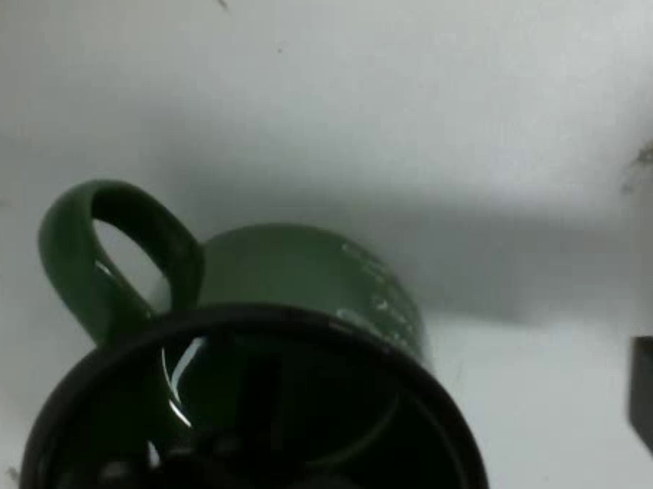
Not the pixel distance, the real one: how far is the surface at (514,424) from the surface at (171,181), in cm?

11.7 cm.

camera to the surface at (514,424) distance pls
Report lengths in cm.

24.7 cm.

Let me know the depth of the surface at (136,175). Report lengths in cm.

22.4 cm.

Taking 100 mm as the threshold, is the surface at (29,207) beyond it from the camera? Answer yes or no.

Yes.

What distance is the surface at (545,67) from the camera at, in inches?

8.5 in.

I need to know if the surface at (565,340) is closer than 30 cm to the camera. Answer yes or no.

Yes.

